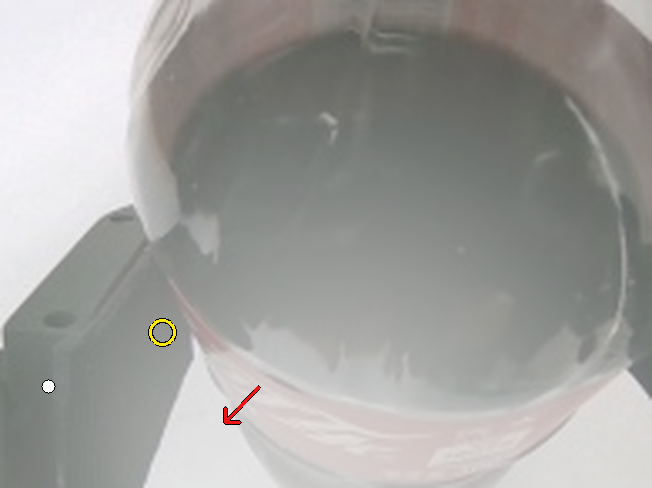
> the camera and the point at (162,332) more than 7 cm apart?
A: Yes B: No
A: Yes
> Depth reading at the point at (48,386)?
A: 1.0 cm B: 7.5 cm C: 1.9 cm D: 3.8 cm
B: 7.5 cm
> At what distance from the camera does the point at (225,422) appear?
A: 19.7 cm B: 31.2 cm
A: 19.7 cm
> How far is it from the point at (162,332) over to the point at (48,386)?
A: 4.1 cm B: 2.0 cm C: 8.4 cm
B: 2.0 cm
